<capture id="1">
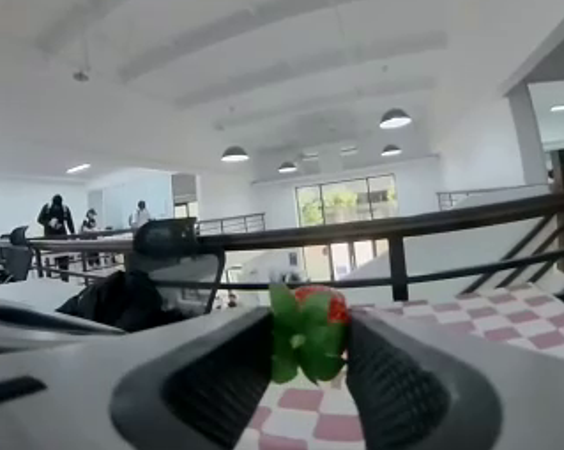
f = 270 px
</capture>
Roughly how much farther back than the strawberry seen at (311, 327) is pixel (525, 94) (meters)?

2.22

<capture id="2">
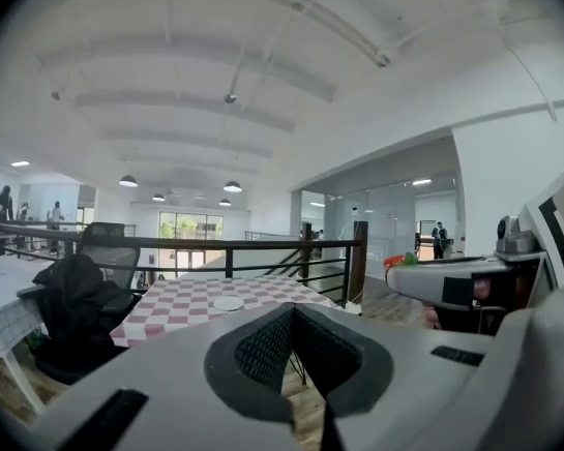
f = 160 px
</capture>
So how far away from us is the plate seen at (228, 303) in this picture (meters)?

0.72

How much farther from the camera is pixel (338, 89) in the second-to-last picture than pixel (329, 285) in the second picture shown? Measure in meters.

1.79

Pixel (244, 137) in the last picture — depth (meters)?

4.00

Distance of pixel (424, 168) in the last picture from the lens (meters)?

2.03

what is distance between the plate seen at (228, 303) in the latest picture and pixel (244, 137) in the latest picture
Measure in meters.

4.40

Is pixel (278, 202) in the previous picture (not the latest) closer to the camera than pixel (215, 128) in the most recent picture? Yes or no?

no

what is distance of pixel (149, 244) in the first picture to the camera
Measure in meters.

1.10

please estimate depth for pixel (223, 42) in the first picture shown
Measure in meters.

3.32

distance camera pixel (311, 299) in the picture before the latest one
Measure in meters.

0.10

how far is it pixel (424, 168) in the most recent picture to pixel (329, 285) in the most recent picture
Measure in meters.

2.87

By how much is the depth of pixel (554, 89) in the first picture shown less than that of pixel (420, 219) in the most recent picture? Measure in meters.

2.44

